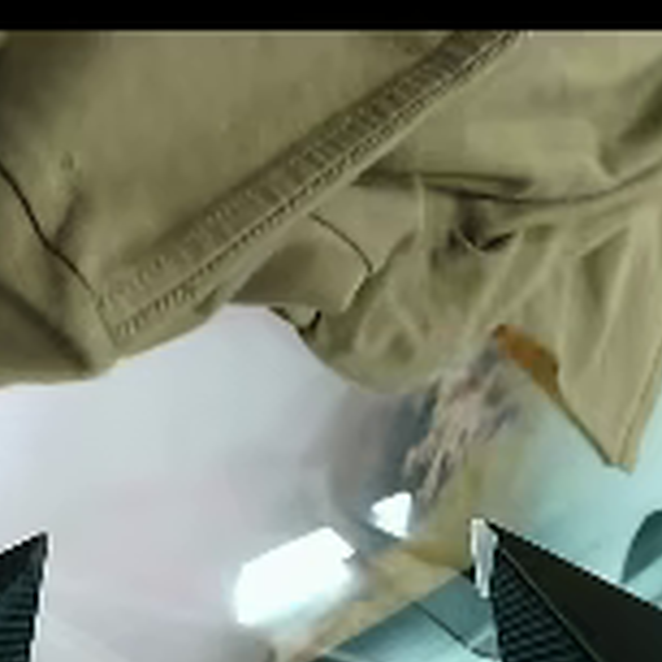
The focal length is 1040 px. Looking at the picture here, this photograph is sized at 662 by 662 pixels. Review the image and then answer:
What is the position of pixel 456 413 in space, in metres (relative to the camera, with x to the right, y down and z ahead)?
(0.058, 0.039, 0.489)

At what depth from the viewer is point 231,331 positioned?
35.0cm

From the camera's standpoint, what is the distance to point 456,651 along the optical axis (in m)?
0.56

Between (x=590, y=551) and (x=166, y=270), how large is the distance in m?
0.51

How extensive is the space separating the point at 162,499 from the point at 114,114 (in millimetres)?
155

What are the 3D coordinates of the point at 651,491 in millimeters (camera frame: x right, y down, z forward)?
(227, 114, 748)

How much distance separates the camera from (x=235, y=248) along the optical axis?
0.837 ft

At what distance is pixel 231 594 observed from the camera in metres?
0.39

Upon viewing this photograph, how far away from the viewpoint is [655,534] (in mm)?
773

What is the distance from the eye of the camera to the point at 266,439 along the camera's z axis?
0.38 meters

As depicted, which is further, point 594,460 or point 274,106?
point 594,460

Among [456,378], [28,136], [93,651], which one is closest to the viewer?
[28,136]

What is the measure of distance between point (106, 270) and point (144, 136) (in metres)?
0.03

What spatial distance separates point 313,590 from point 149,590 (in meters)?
0.10

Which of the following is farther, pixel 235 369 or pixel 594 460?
pixel 594 460

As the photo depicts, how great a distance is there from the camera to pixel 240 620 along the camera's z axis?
1.297 ft

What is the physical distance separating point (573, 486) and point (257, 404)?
317mm

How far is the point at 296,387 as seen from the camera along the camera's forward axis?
1.267 ft

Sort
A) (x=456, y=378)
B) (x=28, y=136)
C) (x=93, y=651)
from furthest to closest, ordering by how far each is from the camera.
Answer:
(x=456, y=378)
(x=93, y=651)
(x=28, y=136)

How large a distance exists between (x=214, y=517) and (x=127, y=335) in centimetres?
14.9

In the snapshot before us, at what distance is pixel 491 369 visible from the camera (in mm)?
503

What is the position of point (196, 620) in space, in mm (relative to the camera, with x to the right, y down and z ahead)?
(-49, 107, 374)

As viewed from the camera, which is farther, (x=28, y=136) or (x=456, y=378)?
(x=456, y=378)
